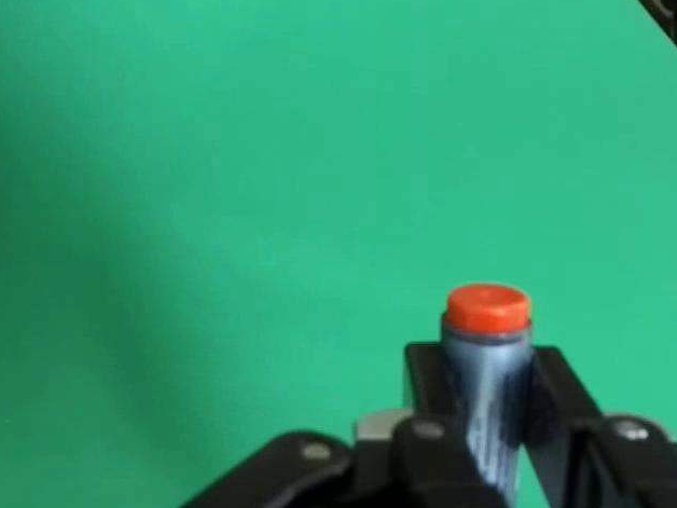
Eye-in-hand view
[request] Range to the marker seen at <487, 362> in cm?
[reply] 15.7cm.
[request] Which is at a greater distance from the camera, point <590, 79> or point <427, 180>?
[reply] Point <590, 79>.
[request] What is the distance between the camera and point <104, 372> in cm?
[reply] 36.0cm.
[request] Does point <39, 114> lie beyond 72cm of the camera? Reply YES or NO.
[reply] NO.
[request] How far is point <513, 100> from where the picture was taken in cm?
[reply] 53.2cm.
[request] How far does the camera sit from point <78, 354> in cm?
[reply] 35.8cm.
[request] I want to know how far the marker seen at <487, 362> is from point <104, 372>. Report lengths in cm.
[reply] 24.8cm.
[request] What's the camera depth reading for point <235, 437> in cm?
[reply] 37.8cm.
